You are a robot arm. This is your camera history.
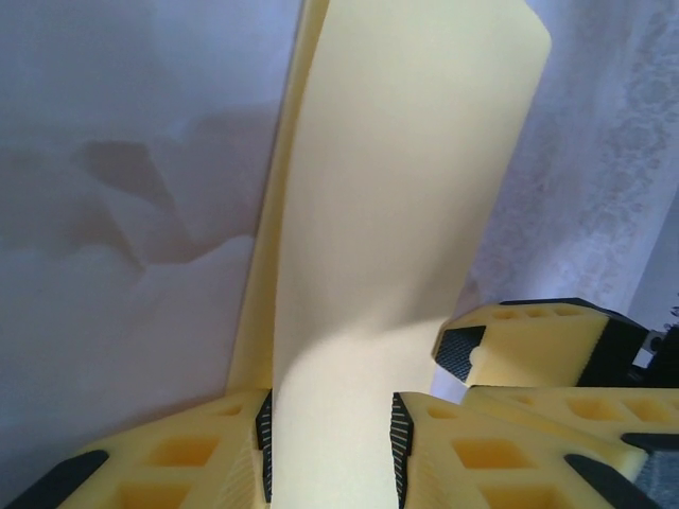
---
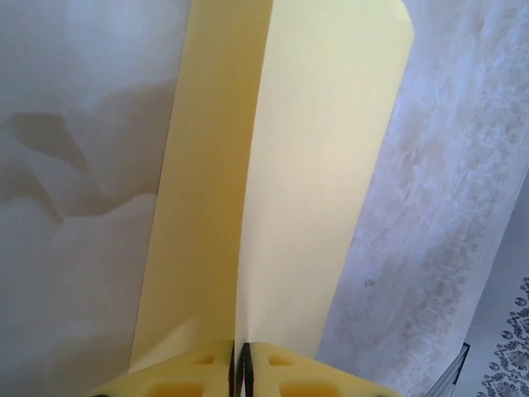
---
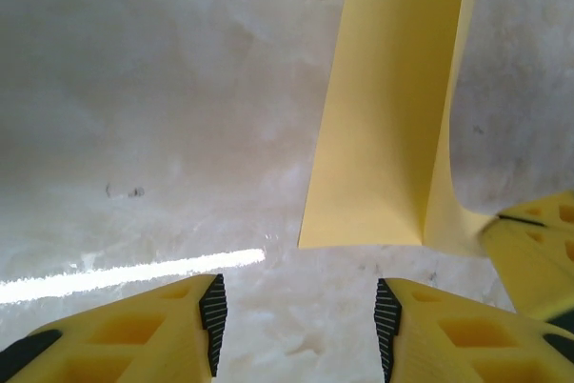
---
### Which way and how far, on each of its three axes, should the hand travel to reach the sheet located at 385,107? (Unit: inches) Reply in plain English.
Roughly 1.8 in to the right, 0.2 in up and 5.1 in forward.

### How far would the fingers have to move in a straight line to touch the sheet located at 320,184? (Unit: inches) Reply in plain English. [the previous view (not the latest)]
That's about 2.6 in.

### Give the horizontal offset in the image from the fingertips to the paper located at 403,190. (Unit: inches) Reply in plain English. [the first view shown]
It comes to 0.7 in to the right.

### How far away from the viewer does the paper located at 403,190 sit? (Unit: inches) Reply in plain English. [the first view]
Around 4.4 in.

